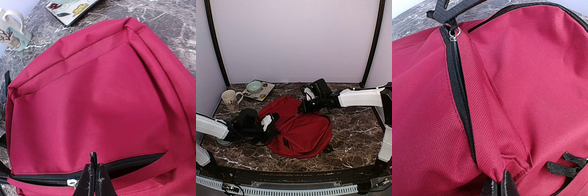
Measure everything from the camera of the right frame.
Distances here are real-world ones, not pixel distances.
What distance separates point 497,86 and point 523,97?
0.095 ft

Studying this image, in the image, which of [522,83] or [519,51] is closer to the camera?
[522,83]

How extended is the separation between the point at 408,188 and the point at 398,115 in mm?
71

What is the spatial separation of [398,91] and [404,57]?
0.084 meters

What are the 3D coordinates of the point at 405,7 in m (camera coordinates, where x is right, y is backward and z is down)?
(-0.333, -0.438, -0.352)

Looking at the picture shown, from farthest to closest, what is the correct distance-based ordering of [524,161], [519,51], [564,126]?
1. [519,51]
2. [564,126]
3. [524,161]

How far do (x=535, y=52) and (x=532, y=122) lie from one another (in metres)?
0.105

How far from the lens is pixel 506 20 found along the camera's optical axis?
22.7cm

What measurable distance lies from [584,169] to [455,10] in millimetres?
203

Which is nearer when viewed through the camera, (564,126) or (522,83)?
(564,126)

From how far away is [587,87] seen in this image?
0.156 m

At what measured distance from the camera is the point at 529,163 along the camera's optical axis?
0.105 m

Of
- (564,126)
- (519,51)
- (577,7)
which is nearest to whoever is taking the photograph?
(564,126)

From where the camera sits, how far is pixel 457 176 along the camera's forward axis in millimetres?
82

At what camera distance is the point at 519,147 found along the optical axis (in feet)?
0.343

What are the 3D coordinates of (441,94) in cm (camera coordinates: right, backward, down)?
(-3.8, -11.1, -0.3)

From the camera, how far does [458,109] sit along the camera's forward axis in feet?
0.319

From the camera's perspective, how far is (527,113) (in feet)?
0.447

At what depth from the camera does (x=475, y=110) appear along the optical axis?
9.1cm

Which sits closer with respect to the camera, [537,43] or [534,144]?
[534,144]

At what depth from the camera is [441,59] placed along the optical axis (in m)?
0.148

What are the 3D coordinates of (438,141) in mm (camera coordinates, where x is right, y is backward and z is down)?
(-35, -92, 29)

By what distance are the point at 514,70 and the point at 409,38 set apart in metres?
0.208
